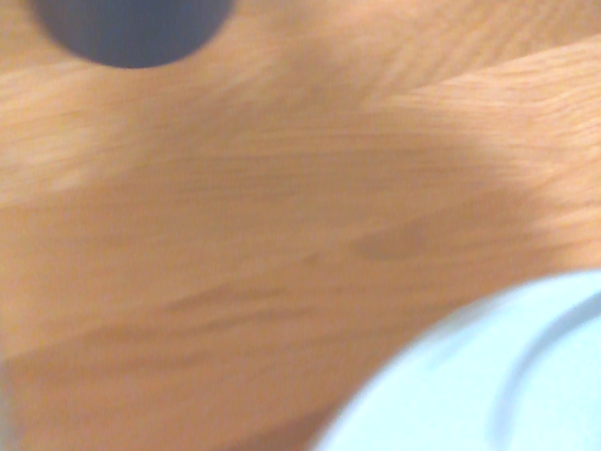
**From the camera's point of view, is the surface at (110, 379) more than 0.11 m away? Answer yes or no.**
yes

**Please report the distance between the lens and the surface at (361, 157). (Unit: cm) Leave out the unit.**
27.9

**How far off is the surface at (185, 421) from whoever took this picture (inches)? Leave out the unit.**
9.3

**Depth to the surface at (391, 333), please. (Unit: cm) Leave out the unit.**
25.6

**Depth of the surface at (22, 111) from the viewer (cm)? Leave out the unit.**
26.6

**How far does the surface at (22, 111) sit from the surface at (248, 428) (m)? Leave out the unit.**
0.136

